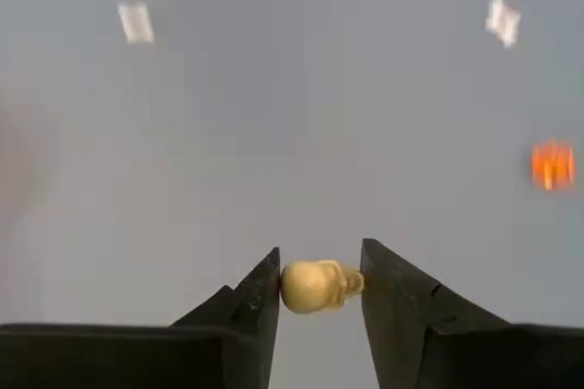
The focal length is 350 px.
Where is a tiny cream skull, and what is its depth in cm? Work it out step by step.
Location: (318, 285)
Opposite edges: (321, 259), (324, 310)
Span in the image = sqrt((324 - 321)^2 + (310 - 259)^2) = 51 px
True span: about 1.4 cm
Distance from the camera = focal length * true span / span in the image = 350 * 1.4 / 51 = 9.6 cm
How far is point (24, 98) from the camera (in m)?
0.293
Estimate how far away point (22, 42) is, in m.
0.306
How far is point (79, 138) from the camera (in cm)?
27.9
